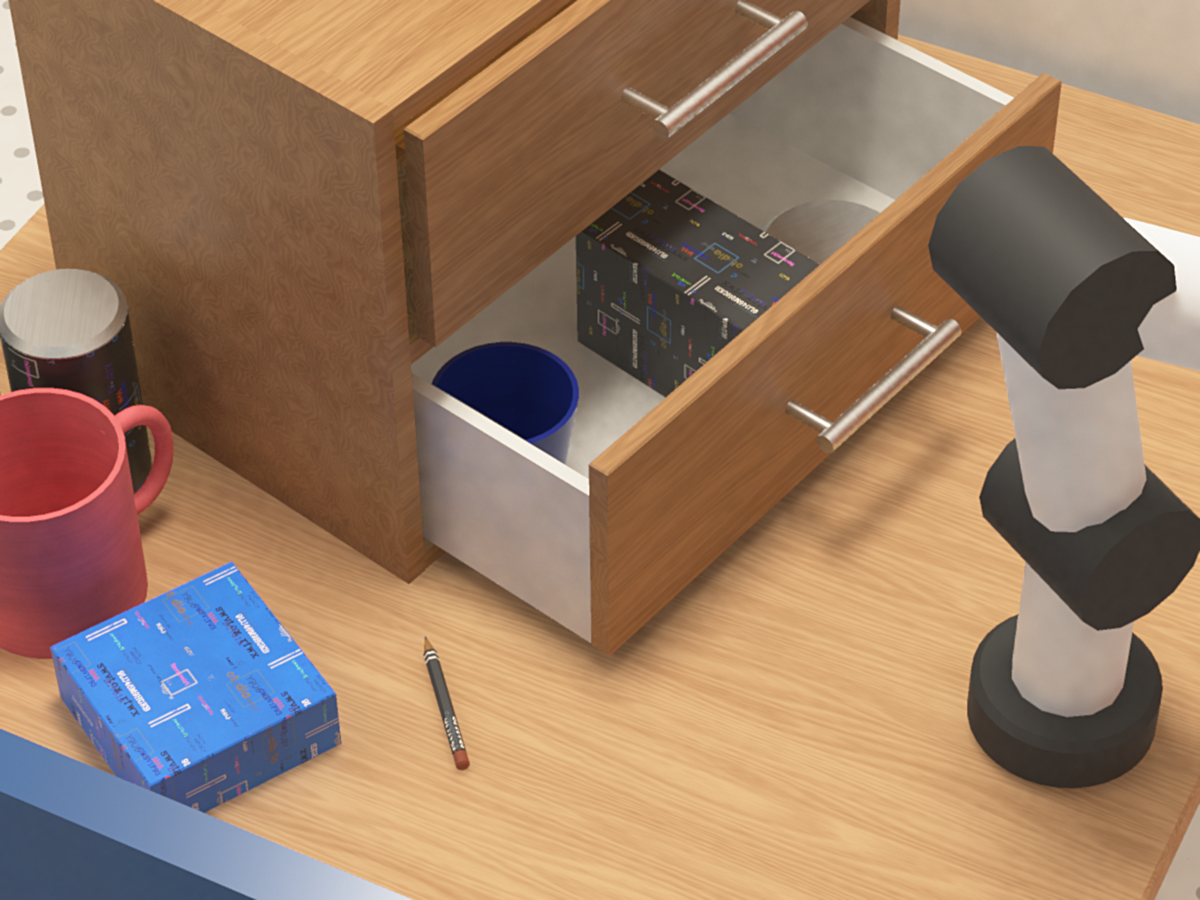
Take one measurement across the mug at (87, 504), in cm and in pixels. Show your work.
True size ~ 11.7 cm
Edge pixels: (87, 397), (87, 629)
Size in the image = 629 - 397 = 232 px
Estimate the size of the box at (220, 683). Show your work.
True size ~ 10.9 cm
Edge pixels: (95, 745), (297, 645)
Size in the image = sqrt((297 - 95)**2 + (745 - 645)**2) = 225 px
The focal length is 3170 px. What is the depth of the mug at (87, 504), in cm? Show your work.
Depth = focal length * true size / size in the image = 3170 * 11.7 / 232 = 159.9 cm
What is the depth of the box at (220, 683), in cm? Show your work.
Depth = focal length * true size / size in the image = 3170 * 10.9 / 225 = 153.6 cm
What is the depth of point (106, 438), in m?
1.603
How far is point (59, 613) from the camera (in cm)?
158.7
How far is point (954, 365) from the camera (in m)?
1.753
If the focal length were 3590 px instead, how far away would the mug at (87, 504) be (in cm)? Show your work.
Depth = focal length * true size / size in the image = 3590 * 11.7 / 232 = 181.0 cm
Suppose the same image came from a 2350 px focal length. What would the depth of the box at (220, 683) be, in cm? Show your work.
Depth = focal length * true size / size in the image = 2350 * 10.9 / 225 = 113.8 cm
